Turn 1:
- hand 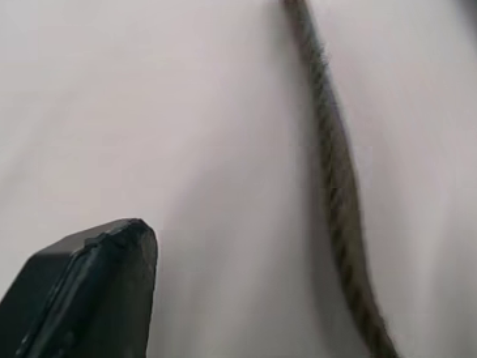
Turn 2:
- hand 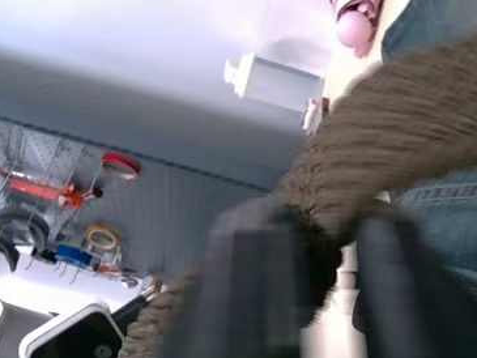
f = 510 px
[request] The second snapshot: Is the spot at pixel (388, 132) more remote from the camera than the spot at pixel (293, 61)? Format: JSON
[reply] {"estimate": false}
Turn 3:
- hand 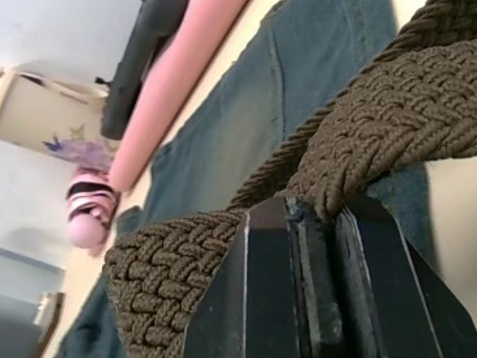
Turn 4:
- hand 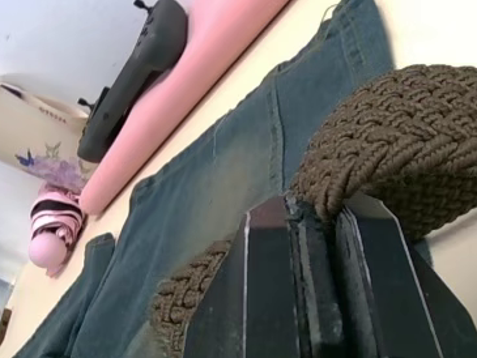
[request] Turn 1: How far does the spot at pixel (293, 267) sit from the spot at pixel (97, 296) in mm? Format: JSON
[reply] {"estimate_mm": 69}
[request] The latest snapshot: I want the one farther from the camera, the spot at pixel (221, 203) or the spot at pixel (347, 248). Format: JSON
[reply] {"estimate": "spot at pixel (221, 203)"}
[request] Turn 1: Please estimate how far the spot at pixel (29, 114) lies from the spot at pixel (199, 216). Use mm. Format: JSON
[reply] {"estimate_mm": 72}
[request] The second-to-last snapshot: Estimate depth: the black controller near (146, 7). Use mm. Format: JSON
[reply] {"estimate_mm": 504}
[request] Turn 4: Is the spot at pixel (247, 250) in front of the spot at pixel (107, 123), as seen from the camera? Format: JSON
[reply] {"estimate": true}
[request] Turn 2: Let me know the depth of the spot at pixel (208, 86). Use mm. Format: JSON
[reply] {"estimate_mm": 1035}
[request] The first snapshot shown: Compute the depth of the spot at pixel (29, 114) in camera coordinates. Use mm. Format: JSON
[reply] {"estimate_mm": 172}
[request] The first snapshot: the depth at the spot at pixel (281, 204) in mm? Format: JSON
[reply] {"estimate_mm": 138}
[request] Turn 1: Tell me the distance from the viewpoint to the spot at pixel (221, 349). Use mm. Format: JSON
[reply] {"estimate_mm": 122}
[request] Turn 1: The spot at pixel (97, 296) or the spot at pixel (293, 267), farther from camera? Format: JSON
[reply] {"estimate": "spot at pixel (293, 267)"}
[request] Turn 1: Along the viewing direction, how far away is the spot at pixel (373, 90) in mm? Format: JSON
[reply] {"estimate_mm": 151}
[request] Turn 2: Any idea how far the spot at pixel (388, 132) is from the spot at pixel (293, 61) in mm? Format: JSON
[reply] {"estimate_mm": 869}
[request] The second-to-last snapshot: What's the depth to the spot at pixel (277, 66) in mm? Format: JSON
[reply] {"estimate_mm": 305}
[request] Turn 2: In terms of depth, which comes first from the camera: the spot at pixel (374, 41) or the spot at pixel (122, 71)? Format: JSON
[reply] {"estimate": "spot at pixel (374, 41)"}
